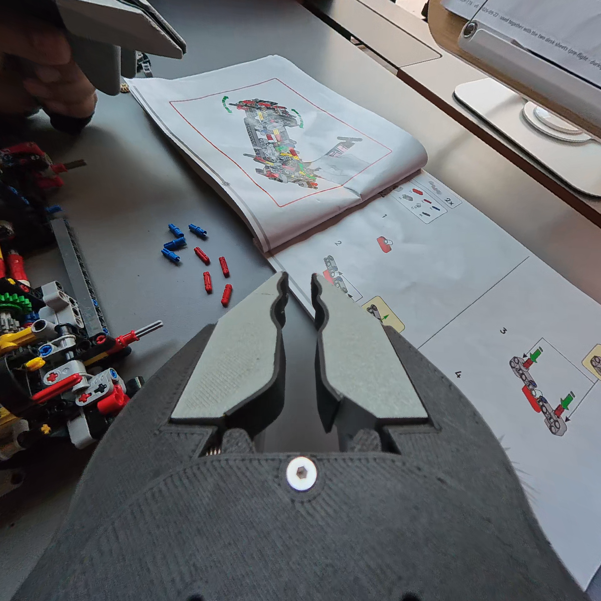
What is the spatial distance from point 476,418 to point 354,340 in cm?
3.9

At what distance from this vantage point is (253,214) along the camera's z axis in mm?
185

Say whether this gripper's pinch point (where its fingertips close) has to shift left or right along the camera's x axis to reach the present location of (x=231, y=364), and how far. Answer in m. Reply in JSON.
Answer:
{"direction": "left", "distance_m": 0.021}

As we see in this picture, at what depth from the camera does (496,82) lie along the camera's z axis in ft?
1.142

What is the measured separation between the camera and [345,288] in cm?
18.7

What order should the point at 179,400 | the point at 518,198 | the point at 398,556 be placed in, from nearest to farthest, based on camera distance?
1. the point at 398,556
2. the point at 179,400
3. the point at 518,198

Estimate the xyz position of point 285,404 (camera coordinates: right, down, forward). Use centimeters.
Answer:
(-0.9, 6.2, 15.1)

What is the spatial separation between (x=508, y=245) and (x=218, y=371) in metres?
0.260

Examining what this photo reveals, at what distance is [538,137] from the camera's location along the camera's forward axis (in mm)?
296

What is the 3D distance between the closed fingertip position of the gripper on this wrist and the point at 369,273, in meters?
0.069

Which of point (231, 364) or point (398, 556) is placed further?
point (231, 364)

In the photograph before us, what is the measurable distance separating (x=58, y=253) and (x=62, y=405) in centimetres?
12.4

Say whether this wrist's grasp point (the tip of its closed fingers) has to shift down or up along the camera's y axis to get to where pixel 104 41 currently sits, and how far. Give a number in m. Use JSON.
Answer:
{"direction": "up", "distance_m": 0.148}

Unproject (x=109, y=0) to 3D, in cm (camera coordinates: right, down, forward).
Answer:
(-11.4, -17.8, 15.0)

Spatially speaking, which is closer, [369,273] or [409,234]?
[369,273]

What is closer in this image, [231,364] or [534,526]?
[534,526]

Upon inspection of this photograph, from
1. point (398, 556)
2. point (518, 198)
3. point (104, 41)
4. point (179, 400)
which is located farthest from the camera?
point (518, 198)

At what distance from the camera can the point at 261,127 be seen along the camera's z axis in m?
0.256

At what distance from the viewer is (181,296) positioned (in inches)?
6.94

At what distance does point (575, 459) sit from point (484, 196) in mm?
219

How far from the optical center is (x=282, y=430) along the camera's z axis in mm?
144

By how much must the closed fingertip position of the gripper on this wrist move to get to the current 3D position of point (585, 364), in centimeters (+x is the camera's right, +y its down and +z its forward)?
(19.8, 5.8, 2.3)

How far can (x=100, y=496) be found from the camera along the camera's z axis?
0.049 m

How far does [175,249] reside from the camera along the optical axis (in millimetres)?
193

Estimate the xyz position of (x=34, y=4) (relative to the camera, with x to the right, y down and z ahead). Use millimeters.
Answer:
(-149, -166, 141)

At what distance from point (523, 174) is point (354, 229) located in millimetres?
211

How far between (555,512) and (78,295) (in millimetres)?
304
